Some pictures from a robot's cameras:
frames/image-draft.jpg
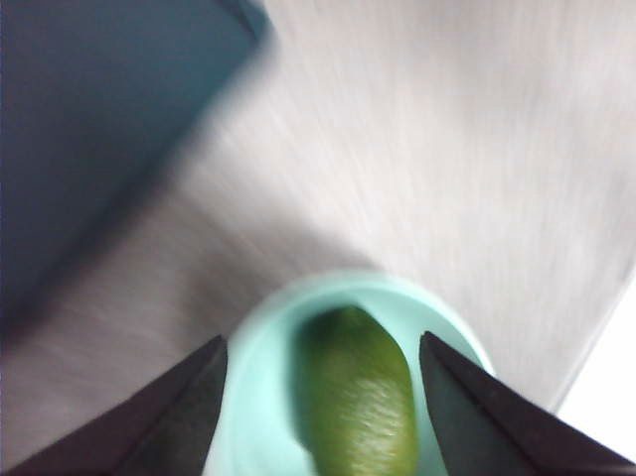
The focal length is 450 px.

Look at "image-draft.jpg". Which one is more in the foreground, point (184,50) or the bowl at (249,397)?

the bowl at (249,397)

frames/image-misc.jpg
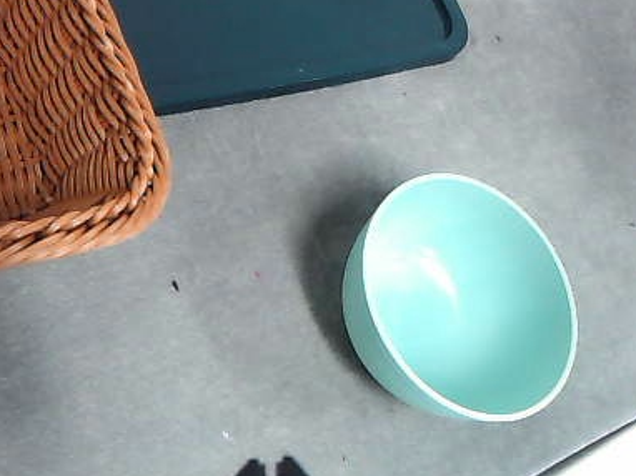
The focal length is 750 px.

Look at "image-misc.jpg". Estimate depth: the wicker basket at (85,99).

31.1 centimetres

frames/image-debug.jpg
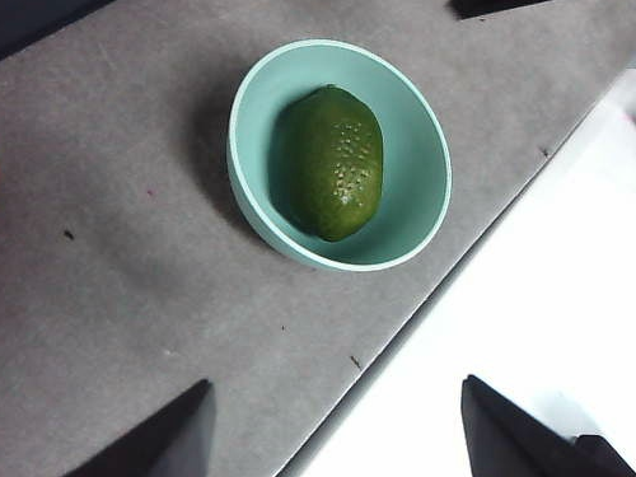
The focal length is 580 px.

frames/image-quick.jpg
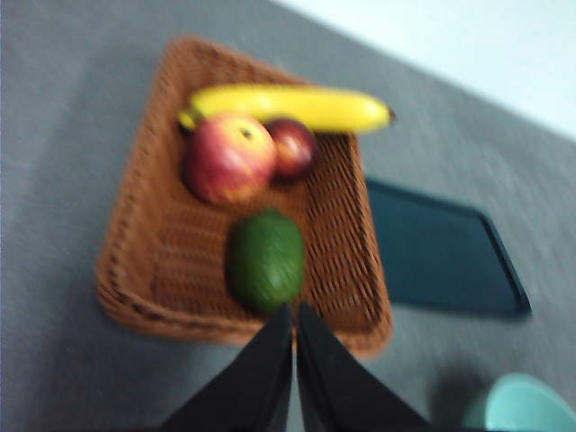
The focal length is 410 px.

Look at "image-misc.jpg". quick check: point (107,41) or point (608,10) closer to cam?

point (107,41)

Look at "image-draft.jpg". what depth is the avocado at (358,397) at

18.6 centimetres

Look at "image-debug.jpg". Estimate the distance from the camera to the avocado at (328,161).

28.5 centimetres

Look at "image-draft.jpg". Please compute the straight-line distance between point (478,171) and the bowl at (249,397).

18.4 centimetres

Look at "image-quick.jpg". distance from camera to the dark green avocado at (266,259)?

27.6 centimetres

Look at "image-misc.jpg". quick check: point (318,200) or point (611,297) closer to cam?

point (318,200)

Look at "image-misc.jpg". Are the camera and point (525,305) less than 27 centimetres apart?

no

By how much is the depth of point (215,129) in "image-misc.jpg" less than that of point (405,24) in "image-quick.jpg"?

32.0 centimetres

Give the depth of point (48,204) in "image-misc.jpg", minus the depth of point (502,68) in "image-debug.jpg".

-10.4 centimetres

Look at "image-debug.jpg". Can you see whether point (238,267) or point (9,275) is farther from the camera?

point (238,267)

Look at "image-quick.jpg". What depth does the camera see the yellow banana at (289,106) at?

38.0 centimetres

